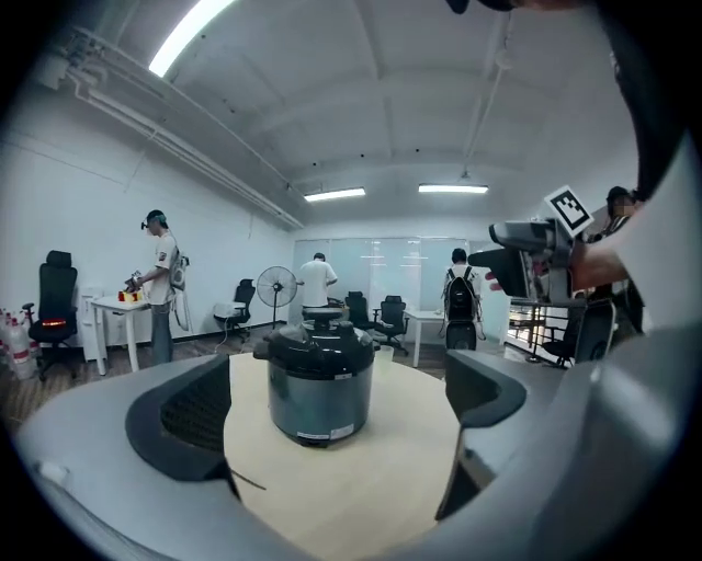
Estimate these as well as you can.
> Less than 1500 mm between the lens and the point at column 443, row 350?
no
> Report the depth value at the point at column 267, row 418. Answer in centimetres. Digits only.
31.8
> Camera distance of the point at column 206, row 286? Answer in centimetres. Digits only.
247.6
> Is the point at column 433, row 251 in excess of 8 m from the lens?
no
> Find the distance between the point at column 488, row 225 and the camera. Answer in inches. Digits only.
127.5
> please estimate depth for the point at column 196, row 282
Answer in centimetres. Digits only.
229.2
